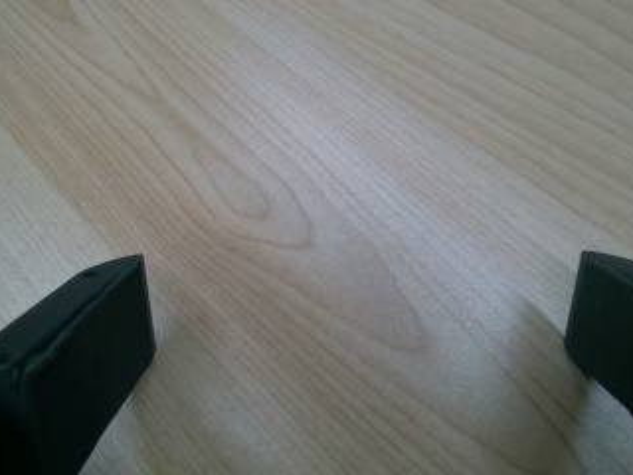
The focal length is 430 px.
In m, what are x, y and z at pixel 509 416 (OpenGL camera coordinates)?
(0.041, -0.038, -0.090)

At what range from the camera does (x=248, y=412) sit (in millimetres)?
90

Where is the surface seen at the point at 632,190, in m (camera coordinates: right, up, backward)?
(0.085, 0.013, -0.115)

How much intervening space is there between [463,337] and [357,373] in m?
0.03

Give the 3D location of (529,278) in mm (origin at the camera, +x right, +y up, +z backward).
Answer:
(52, -10, -104)

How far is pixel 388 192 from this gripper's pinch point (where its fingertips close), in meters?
0.02

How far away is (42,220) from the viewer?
0.362ft

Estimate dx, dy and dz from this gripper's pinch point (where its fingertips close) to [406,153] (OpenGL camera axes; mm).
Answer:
(16, 32, -8)

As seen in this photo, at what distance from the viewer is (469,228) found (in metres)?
0.11

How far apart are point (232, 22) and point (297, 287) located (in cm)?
9.7

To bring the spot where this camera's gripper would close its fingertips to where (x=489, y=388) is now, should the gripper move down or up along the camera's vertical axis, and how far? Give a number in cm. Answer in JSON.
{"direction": "down", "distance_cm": 2.4}

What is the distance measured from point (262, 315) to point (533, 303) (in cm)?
6.4

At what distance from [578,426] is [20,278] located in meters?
0.13

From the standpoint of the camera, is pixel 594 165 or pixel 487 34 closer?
pixel 594 165

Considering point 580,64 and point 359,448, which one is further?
point 580,64

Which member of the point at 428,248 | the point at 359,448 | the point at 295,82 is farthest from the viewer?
the point at 295,82

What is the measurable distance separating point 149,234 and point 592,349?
10.0 cm

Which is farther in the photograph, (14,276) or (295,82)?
(295,82)

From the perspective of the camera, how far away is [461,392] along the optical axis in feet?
0.30

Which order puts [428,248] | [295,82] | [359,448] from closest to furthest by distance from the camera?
[359,448]
[428,248]
[295,82]

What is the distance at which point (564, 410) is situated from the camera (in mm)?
91

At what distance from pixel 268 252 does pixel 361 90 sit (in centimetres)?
6.0

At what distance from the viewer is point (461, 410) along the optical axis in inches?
3.56

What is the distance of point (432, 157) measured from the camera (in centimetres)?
12.0

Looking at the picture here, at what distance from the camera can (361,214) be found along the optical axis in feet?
0.36

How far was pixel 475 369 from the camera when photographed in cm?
9.4

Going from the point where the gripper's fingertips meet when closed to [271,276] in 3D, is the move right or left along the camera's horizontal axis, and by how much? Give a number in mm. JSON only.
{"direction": "left", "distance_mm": 20}
